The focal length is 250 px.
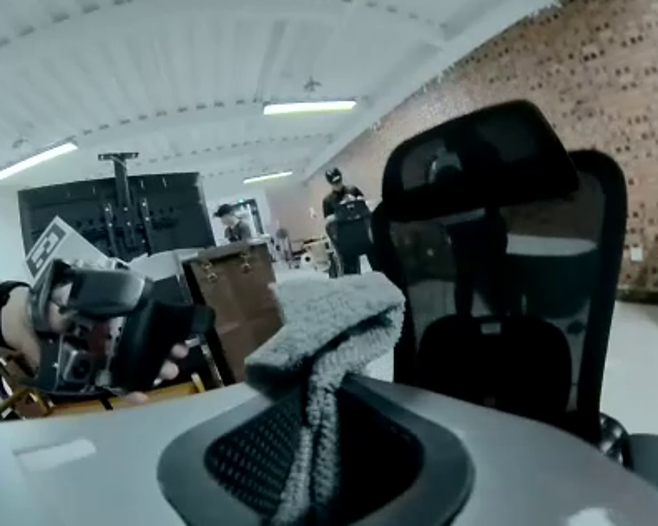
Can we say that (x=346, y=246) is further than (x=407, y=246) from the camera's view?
Yes

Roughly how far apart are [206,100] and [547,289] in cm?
354.7

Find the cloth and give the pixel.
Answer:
(324,312)

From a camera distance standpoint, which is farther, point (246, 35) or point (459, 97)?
point (459, 97)

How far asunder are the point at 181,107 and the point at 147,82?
674 mm

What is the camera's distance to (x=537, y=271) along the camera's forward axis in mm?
364

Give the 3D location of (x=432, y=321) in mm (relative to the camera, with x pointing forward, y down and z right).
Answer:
(520, 128, 225)

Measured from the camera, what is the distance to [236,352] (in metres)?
0.858

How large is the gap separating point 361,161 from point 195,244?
331.7cm

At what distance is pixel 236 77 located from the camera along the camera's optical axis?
2305 millimetres

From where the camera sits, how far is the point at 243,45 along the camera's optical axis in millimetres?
1841

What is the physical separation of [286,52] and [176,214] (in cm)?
205.0

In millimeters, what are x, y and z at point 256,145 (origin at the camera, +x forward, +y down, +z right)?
(4318, -2205, -1356)

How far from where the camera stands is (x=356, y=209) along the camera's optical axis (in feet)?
7.343

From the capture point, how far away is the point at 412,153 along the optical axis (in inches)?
18.07

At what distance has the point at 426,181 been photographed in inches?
18.12

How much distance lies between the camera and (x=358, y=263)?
7.512 feet
